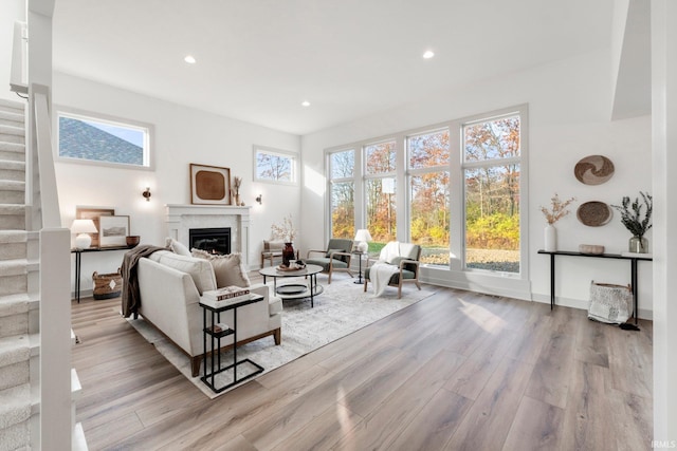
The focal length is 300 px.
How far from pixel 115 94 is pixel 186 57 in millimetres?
1954

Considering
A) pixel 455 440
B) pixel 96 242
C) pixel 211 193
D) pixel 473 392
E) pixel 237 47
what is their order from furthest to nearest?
pixel 211 193
pixel 96 242
pixel 237 47
pixel 473 392
pixel 455 440

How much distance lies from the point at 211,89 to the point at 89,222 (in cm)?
283

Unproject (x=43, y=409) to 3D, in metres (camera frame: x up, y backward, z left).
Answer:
(-0.69, -1.12, 1.10)

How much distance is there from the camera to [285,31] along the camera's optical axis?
3533mm

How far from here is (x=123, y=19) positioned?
3.25 meters

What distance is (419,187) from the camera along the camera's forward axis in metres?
5.86

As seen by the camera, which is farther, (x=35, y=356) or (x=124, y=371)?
(x=124, y=371)

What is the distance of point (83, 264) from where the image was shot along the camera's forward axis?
471 centimetres

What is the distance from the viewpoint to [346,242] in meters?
6.39

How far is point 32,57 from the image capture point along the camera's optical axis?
2.11 m

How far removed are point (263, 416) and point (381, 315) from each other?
7.26ft

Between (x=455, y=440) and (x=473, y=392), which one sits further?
(x=473, y=392)

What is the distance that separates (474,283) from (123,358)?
4.84 meters

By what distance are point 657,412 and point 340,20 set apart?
12.9 feet

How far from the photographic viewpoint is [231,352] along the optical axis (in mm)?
2857

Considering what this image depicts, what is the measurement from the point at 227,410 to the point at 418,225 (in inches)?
184

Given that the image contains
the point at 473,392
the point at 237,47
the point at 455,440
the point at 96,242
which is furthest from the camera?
the point at 96,242

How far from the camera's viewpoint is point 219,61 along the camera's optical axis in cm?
419

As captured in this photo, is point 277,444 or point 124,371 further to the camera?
point 124,371

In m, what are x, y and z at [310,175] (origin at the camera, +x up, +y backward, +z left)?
(1.30, -7.79, 0.73)

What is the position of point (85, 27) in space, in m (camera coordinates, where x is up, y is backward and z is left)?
(2.25, -3.39, 2.88)

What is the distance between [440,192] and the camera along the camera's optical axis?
555cm
